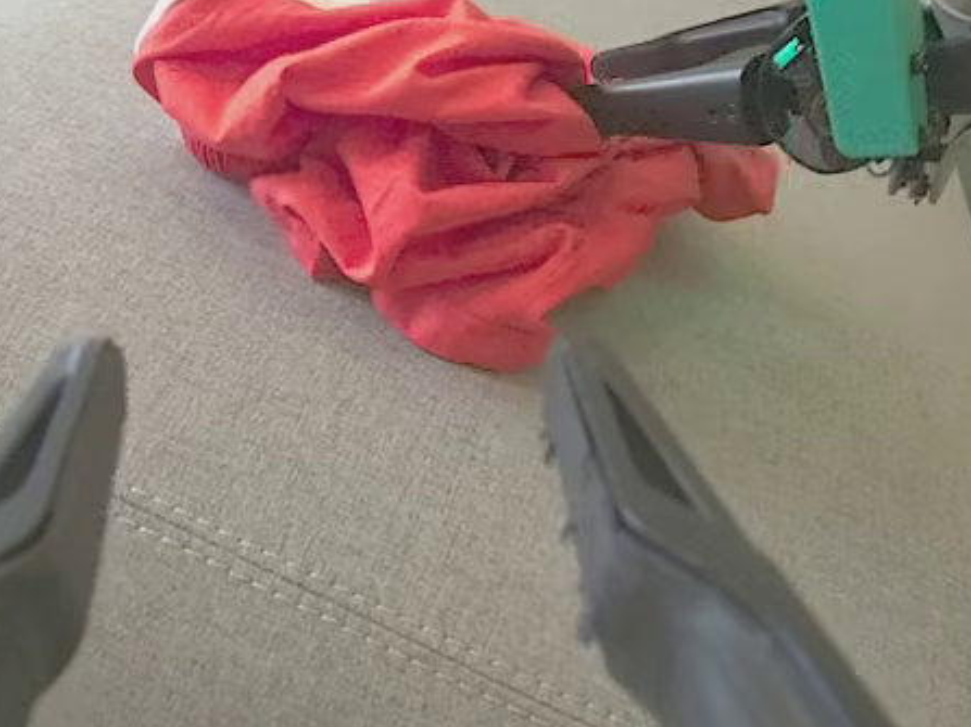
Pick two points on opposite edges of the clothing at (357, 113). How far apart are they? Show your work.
Physical size ≈ 16.9 cm
Opposite edges: (162, 2), (631, 270)
Apparent size = √((631 - 162)² + (270 - 2)²) = 540 px
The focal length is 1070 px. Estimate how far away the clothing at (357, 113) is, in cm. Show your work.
Distance = focal length × physical size / apparent size = 1070 × 16.9 / 540 = 33.5 cm
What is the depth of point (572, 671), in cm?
27.6
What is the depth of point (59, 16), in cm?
46.1
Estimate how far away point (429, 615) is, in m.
0.28
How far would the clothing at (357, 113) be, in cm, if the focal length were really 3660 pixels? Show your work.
Distance = focal length × physical size / apparent size = 3660 × 16.9 / 540 = 114.5 cm
